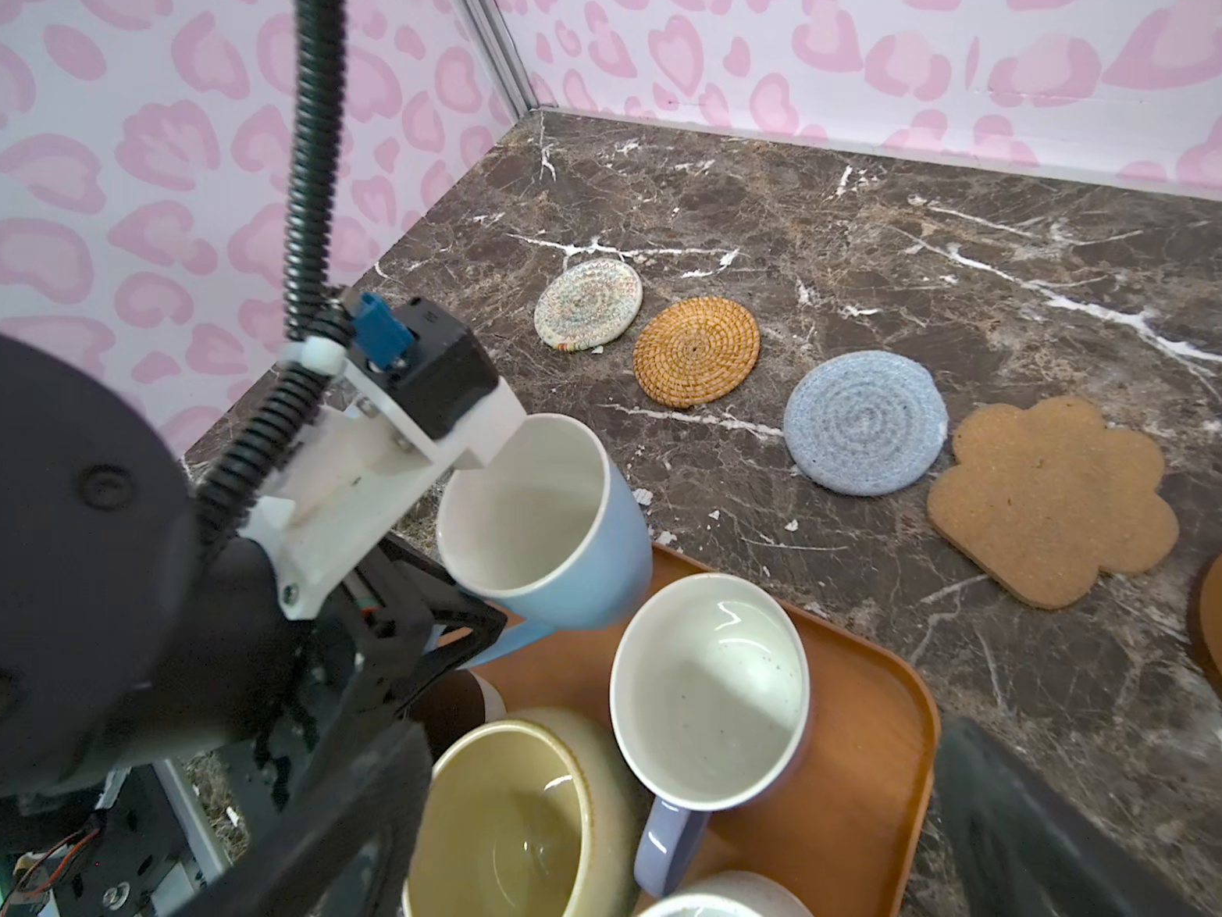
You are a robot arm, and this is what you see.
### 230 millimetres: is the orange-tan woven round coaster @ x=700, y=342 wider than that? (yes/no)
no

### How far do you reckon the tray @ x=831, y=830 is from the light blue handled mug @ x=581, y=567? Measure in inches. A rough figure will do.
7

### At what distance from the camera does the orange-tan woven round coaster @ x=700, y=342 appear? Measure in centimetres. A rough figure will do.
43

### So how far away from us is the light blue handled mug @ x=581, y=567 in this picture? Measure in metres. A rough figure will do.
0.22

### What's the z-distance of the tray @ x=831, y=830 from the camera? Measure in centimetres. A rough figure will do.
26

